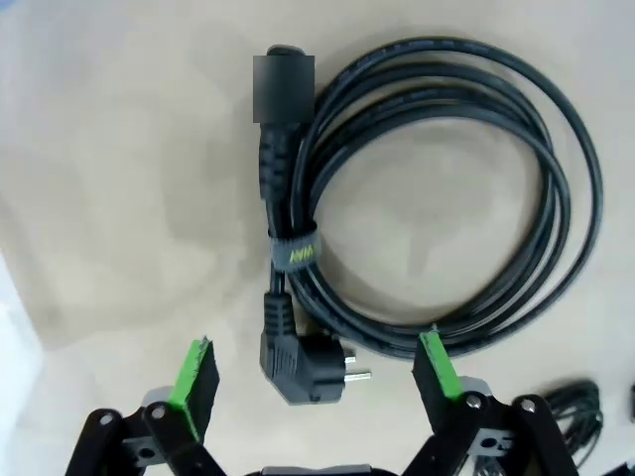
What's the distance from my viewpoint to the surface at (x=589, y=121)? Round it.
14 centimeters.

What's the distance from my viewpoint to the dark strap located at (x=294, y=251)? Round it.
14 centimeters.

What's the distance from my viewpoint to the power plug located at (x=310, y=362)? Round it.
16 centimeters.

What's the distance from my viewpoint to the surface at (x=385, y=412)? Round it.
22 centimeters.

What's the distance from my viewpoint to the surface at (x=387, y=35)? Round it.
13 centimeters.

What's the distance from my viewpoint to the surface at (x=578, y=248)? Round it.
17 centimeters.

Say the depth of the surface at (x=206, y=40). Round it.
13 centimeters.

